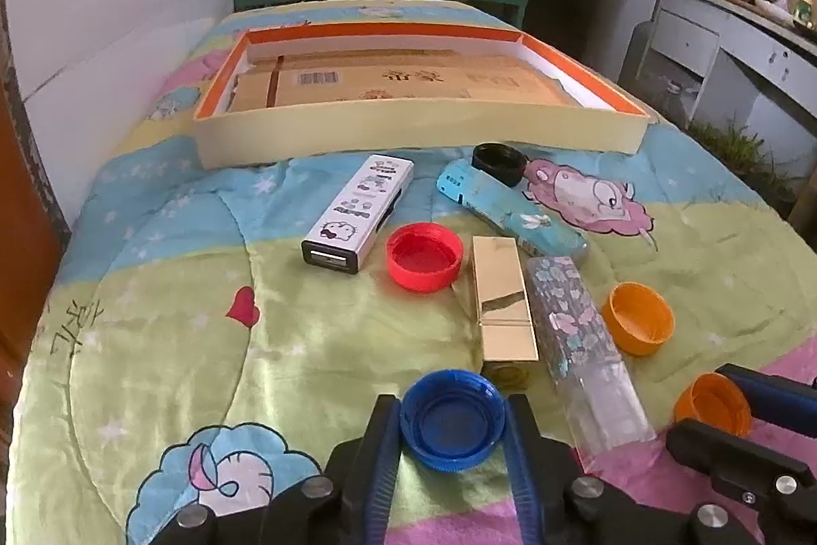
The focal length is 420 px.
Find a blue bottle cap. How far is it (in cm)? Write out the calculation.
Position in the image: (451, 423)
Endpoints: (452, 369), (452, 473)
Size in pixels = 473 - 369 = 104 px
Actual size ≈ 3.1 cm
Depth = focal length · actual size / size in pixels = 420 · 3.1 / 104 = 12.5 cm
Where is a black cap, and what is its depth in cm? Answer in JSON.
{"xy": [499, 163], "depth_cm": 22.5}
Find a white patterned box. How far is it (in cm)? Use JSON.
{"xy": [360, 211], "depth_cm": 17.6}
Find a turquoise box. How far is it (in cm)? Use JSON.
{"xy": [514, 213], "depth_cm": 19.0}
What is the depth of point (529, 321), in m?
0.139
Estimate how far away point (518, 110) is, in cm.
23.3
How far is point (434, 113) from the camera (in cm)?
22.0
